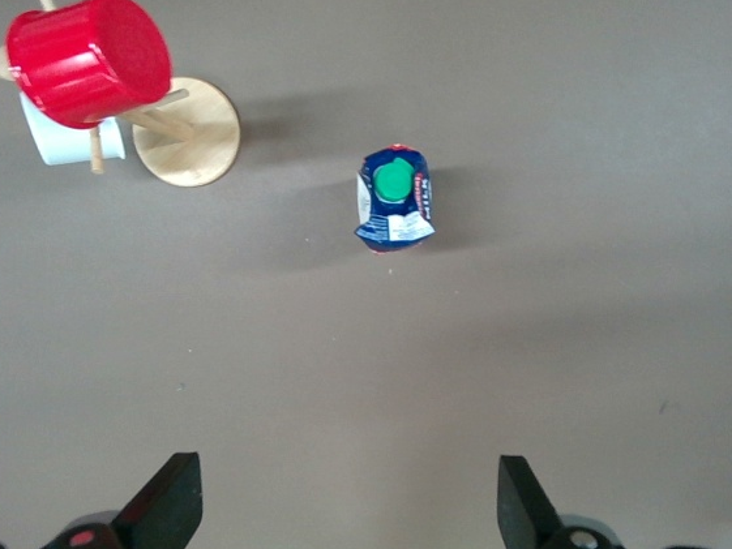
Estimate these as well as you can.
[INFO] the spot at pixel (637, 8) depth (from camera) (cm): 57.8
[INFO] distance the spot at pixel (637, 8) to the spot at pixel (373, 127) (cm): 33.0
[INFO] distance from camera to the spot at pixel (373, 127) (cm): 60.6
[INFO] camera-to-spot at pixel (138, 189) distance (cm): 62.5
